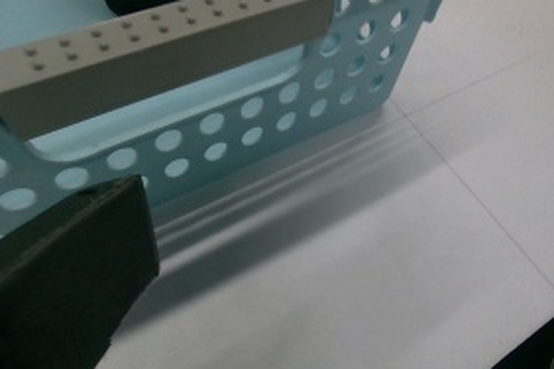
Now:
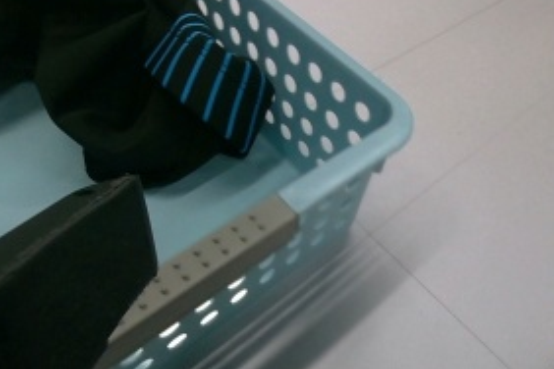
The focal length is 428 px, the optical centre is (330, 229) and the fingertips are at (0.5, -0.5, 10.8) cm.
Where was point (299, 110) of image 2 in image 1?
out of view
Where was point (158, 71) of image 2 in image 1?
out of view
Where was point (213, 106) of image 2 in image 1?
out of view
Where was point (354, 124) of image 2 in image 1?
out of view
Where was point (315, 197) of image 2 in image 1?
out of view
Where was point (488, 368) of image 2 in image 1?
[518, 267]
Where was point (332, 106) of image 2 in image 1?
out of view
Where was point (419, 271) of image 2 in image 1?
[454, 161]
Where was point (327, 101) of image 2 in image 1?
out of view
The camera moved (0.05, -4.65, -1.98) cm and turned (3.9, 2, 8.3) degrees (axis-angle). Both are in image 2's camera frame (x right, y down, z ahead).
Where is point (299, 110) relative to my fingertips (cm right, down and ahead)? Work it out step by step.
Match in image 1: out of view, so can't triangulate
Depth by eye ≈ 20.7 cm
Right of the camera = (x - centre x) · depth / focal length = (299 - 330) · 20.7 / 428 = -1.5 cm
Down from the camera = (y - centre y) · depth / focal length = (110 - 229) · 20.7 / 428 = -5.8 cm
From the fingertips = (right, down, depth) - fingertips = (-1.5, -5.8, 20.7) - (0.5, -0.5, 10.8) = (-2.0, -5.3, 9.9) cm
Would the fingertips close on that exact spot? no
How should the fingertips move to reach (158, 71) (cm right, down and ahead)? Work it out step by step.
Match in image 1: out of view, so can't triangulate
Depth by eye ≈ 19.7 cm
Right of the camera ≈ -8.0 cm
Down from the camera ≈ -7.4 cm
From the fingertips = (right, down, depth) - fingertips = (-8.0, -7.4, 19.7) - (0.5, -0.5, 10.8) = (-8.5, -6.9, 8.9) cm
Would the fingertips close on that exact spot? no
